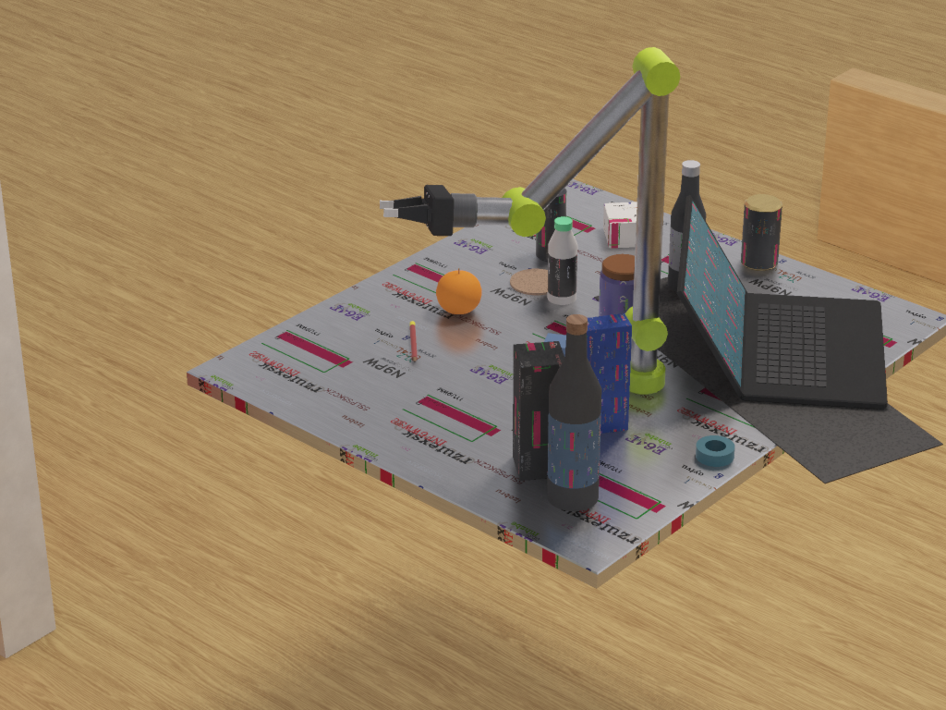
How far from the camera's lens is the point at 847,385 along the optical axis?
3475 millimetres

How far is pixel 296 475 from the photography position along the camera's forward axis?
4983 millimetres

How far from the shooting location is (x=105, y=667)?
4381mm

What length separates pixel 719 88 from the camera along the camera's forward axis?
22.630 feet

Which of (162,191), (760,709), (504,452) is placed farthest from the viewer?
(162,191)

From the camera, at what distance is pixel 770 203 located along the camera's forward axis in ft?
12.449

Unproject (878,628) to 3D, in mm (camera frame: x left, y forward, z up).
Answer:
(-833, 4483, -562)

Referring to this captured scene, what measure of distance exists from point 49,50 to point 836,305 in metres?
4.132

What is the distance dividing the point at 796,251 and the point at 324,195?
135.4 cm

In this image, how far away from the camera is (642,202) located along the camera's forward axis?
3325 mm

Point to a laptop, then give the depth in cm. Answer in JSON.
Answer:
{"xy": [781, 332], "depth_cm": 362.0}

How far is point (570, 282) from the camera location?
12.195 ft

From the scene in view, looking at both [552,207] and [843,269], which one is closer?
[552,207]

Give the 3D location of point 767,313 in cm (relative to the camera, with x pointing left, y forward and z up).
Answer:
(-49.6, 367.5, 6.9)

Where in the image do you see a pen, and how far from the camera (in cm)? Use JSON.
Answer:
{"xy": [413, 341], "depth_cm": 360.9}

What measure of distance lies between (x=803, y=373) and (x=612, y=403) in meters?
0.353

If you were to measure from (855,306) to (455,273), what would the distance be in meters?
0.681

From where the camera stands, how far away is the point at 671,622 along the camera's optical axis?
4501 millimetres

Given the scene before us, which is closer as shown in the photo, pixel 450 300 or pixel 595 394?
pixel 595 394
